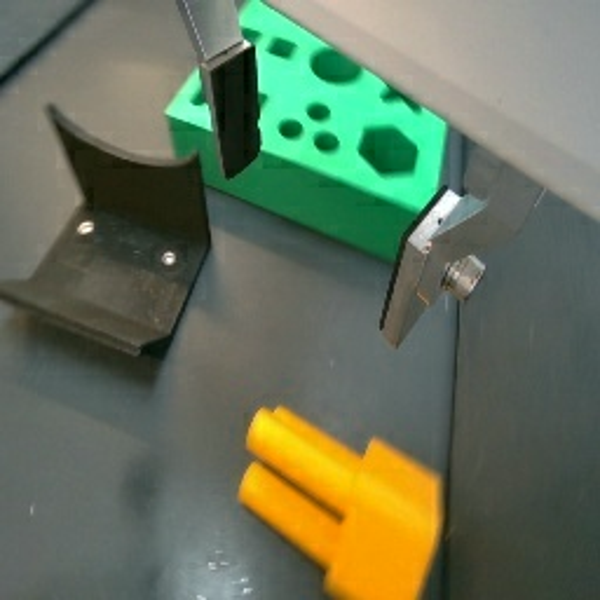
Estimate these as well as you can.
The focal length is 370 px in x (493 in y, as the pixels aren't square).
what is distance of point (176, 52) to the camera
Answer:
I'd say 0.441 m.
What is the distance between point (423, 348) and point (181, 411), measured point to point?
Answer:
About 0.182 m, straight-line.
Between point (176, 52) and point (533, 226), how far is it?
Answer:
They're about 0.408 m apart.
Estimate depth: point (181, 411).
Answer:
About 0.249 m from the camera.
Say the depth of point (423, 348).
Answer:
Close to 0.281 m.
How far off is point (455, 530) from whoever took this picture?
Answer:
Around 0.216 m.
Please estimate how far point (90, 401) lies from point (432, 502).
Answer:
I'd say 0.220 m.
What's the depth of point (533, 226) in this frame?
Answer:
0.275 m, roughly.
